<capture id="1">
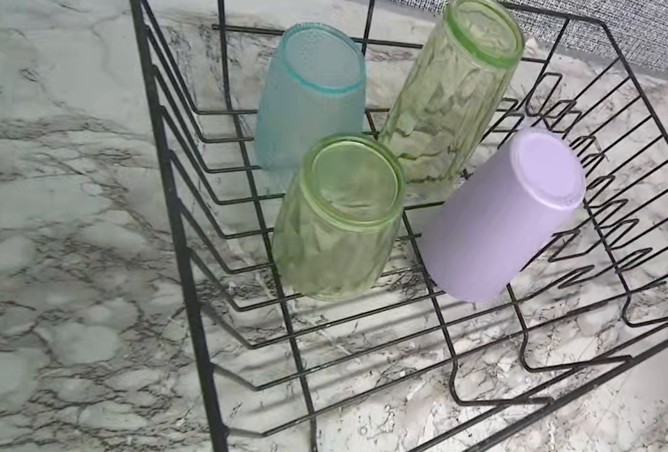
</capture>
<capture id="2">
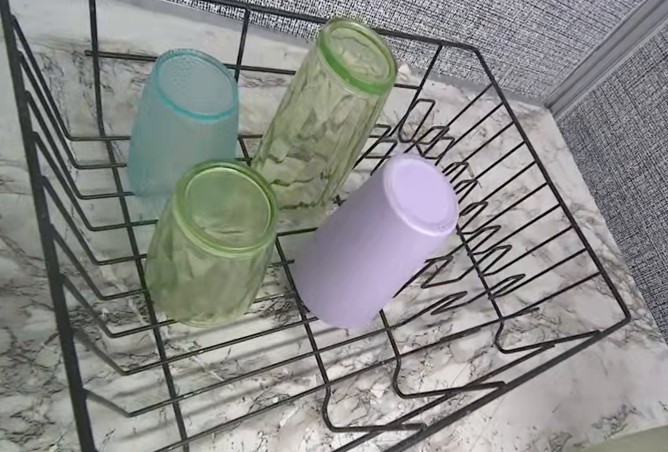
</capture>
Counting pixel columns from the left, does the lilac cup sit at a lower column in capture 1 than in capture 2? no
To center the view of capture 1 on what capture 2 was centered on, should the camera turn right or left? right
